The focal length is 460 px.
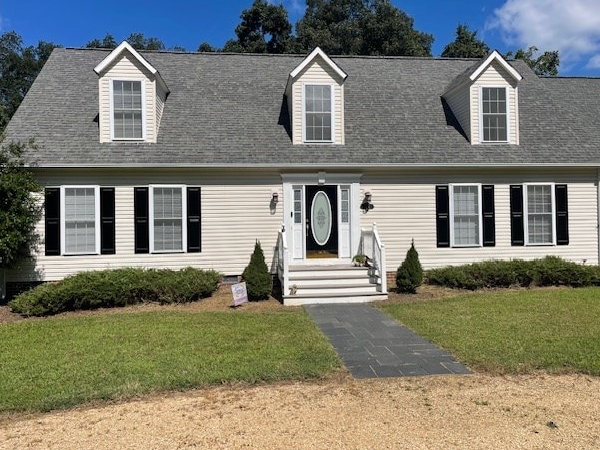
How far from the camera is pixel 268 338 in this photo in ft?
23.6

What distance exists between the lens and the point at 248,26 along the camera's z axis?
1363 inches

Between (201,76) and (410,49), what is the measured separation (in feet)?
72.5

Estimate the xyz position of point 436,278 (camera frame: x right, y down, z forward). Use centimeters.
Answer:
(352, 138, 1193)

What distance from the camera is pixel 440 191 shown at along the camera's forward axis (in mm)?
12583

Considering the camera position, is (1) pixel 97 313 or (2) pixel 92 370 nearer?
(2) pixel 92 370

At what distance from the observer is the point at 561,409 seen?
4.52 metres

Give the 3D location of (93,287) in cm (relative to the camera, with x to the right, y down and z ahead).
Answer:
(-444, 134, 1000)

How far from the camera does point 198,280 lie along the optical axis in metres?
10.7

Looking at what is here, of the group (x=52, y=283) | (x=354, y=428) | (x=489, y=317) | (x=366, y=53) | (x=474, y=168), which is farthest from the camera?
(x=366, y=53)

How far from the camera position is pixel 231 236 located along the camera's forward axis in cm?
1215

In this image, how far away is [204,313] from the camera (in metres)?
9.42

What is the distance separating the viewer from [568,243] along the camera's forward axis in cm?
1292

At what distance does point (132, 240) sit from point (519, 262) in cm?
988

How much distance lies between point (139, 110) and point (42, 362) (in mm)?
7690

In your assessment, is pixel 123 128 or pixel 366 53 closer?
pixel 123 128

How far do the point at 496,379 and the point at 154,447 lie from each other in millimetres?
3775

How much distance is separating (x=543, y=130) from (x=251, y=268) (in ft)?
31.5

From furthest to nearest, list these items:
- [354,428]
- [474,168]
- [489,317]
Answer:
[474,168]
[489,317]
[354,428]

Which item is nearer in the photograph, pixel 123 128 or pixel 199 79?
pixel 123 128

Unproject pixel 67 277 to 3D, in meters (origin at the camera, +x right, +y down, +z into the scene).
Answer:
(-5.48, 1.24, 10.96)

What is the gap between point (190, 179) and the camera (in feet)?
39.1

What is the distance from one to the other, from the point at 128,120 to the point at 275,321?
7.03 meters
